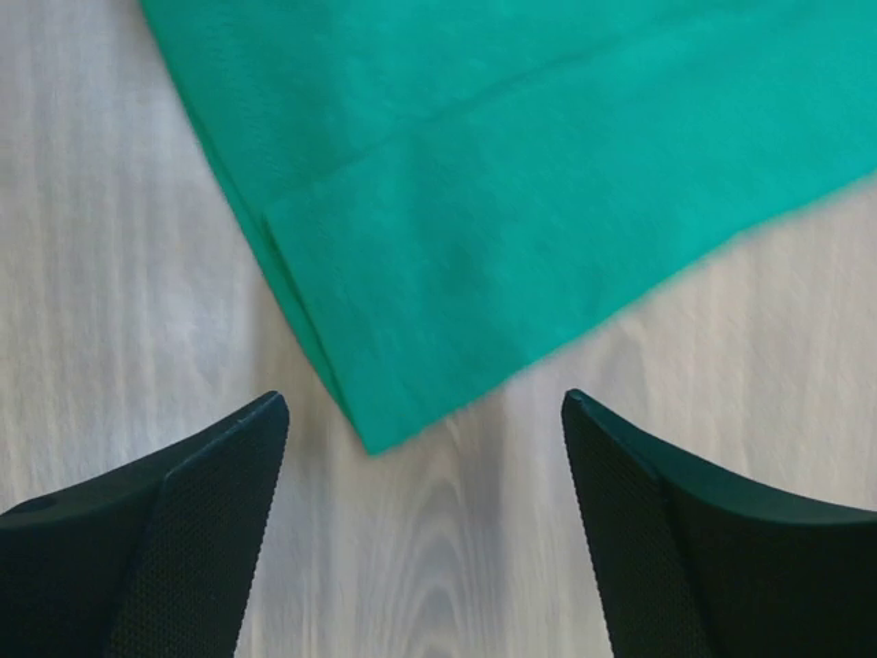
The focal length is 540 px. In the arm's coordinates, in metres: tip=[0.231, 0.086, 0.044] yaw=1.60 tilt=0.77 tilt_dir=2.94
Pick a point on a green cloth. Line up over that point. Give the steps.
Green cloth: at (458, 178)
Going straight down, the gripper lands at: (403, 378)
Offset right in the picture ≈ 0.020 m
Offset up in the picture ≈ 0.066 m
Picture right, in the arm's axes = (cos(yaw), sin(yaw)) = (cos(1.60), sin(1.60)) = (-0.029, 1.000)
Picture up, in the arm's axes = (-sin(yaw), cos(yaw)) = (-1.000, -0.029)
Move = offset right × picture right + offset up × picture up = 0.020 × (-0.029, 1.000) + 0.066 × (-1.000, -0.029) = (-0.067, 0.018) m
New position = tip + move = (0.231, 0.086) + (-0.067, 0.018) = (0.164, 0.104) m
Length of the move = √((-0.067)² + 0.018²) = 0.069 m
Lined up before moving (within 0.02 m)? 0.069 ≥ 0.02, so no
